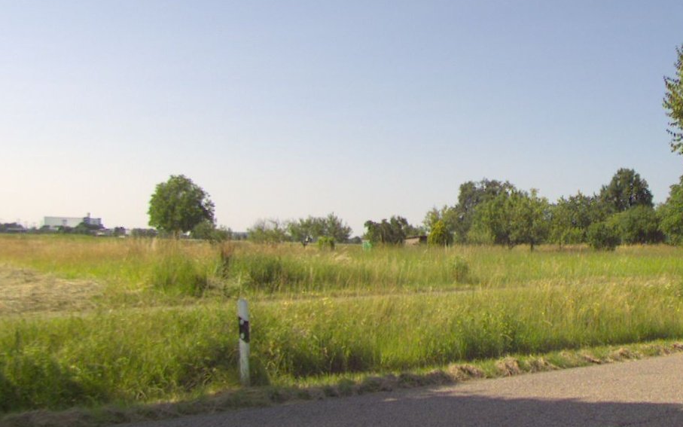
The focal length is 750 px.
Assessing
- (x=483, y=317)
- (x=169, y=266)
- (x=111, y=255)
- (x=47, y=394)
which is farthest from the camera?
(x=111, y=255)

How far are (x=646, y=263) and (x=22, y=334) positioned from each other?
2256cm

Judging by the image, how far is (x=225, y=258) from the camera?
702 inches

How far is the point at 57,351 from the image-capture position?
984 cm

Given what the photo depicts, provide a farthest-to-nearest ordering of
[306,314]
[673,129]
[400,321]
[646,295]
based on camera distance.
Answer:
[673,129] → [646,295] → [400,321] → [306,314]

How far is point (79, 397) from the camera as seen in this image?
29.4 feet

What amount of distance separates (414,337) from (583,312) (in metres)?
4.62

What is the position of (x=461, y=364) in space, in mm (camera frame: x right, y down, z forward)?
(1635, 1982, 9992)

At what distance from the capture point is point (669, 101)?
19.0 meters

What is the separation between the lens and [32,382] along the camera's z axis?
350 inches

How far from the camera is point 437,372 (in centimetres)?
966

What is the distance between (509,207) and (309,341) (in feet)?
184

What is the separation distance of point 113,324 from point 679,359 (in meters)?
8.58

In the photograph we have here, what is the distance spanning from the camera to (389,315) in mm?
12965

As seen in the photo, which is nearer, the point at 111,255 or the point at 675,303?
the point at 675,303

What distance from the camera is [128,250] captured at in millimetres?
17453

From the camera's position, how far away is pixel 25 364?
8.95m

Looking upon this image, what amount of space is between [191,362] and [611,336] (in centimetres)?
865

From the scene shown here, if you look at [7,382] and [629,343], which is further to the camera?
[629,343]

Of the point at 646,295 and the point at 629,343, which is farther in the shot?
the point at 646,295

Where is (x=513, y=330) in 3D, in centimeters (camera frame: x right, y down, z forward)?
(315, 207, 1329)

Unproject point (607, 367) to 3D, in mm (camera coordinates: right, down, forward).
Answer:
(3924, 2194, 10539)

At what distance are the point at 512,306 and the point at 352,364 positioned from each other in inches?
159
